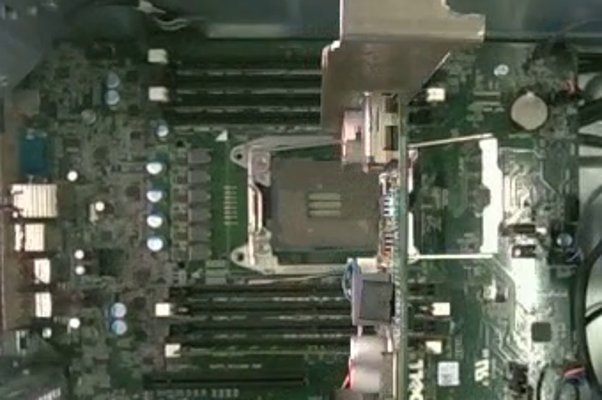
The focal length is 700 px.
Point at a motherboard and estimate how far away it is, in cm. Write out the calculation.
Position in the image: (216, 229)
Endpoints: (49, 307), (566, 290)
Apparent size = sqrt((566 - 49)^2 + (307 - 290)^2) = 517 px
Physical size ≈ 28.5 cm
Distance from the camera = focal length * physical size / apparent size = 700 * 28.5 / 517 = 38.6 cm
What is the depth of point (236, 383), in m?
0.383
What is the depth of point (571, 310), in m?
0.391
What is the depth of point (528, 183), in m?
0.387
